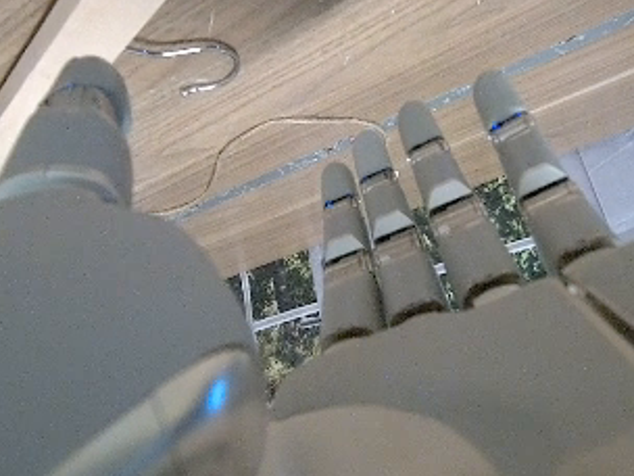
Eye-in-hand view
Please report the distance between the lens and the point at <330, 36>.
0.261m
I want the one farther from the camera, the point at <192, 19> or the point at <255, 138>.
the point at <255, 138>
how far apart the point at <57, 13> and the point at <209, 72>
0.086m
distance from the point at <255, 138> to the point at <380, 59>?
0.113m
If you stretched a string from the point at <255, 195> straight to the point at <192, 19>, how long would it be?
0.238m
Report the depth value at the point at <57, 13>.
0.195m
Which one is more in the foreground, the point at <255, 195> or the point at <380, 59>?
the point at <380, 59>
